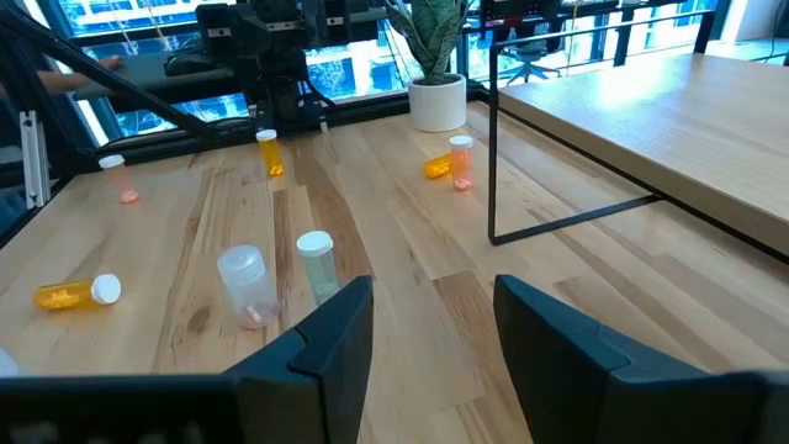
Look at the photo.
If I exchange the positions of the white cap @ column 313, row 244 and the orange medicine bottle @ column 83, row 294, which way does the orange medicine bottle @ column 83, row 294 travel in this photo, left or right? right
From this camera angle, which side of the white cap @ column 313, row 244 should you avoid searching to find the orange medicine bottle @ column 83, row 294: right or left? right
